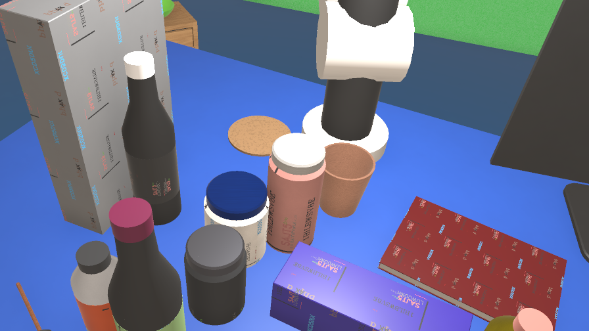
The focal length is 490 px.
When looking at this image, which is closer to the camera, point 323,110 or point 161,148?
point 161,148

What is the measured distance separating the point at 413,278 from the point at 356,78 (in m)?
0.28

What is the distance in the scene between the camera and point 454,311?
20.28 inches

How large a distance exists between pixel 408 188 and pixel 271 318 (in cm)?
30.8

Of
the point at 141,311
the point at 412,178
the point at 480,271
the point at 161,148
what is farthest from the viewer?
the point at 412,178

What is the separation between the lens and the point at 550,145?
2.124 feet

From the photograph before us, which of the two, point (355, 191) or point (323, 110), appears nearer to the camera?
point (355, 191)

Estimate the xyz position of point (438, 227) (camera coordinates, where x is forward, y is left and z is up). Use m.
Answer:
(0.677, -0.198, -0.085)

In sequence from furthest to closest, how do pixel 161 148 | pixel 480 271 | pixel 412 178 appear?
1. pixel 412 178
2. pixel 480 271
3. pixel 161 148

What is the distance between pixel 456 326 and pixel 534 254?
0.723ft

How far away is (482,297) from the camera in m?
0.59

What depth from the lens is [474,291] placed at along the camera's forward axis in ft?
1.97

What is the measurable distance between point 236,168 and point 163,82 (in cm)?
17.0

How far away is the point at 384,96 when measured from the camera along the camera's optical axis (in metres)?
2.22

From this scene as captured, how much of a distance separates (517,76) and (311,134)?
2048 millimetres

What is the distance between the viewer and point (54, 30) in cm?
45.2

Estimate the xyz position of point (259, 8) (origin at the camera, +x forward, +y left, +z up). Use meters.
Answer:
(2.809, 0.200, 0.895)

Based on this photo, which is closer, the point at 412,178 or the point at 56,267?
the point at 56,267

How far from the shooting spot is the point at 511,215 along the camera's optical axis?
725 mm

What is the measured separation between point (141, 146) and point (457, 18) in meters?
2.44

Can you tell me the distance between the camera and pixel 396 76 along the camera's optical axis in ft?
2.26

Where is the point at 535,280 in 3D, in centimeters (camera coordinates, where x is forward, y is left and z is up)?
(62.2, -30.3, -14.5)

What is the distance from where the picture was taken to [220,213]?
0.55m
